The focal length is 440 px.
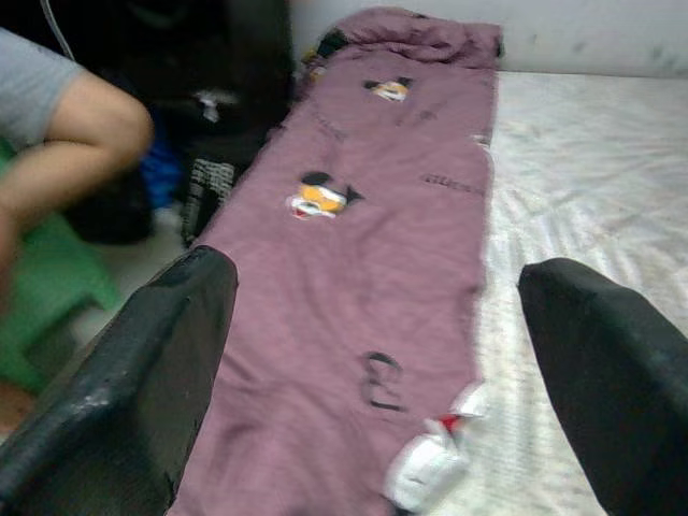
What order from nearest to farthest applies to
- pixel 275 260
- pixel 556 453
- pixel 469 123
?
pixel 556 453 → pixel 275 260 → pixel 469 123

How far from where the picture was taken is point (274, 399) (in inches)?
15.40

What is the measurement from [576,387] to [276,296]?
19.19 inches

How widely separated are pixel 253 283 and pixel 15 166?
1.853ft

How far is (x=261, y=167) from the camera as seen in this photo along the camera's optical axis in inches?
32.21

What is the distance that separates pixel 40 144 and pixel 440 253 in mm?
768

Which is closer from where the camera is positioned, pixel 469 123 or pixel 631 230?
pixel 631 230

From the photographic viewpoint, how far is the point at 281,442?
35.0 cm

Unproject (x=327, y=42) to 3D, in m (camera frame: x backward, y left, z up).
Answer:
(-1.211, 0.052, 0.600)

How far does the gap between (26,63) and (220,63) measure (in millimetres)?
384

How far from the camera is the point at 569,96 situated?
1.060 meters

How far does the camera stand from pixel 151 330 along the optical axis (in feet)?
0.211

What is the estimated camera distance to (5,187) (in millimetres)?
765

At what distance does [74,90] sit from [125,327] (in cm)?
93.3

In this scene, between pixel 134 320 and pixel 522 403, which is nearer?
pixel 134 320

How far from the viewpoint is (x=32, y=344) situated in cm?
96.3

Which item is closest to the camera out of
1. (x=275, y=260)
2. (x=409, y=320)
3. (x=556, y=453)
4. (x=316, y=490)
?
(x=316, y=490)

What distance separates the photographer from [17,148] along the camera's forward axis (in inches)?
32.09

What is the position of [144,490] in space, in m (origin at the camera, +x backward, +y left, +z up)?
(-0.062, 0.029, -0.034)

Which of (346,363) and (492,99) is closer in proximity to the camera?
(346,363)

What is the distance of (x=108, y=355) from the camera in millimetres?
60

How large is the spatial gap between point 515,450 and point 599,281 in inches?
15.75

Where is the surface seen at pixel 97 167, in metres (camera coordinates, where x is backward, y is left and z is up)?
(-0.844, 0.487, 0.174)
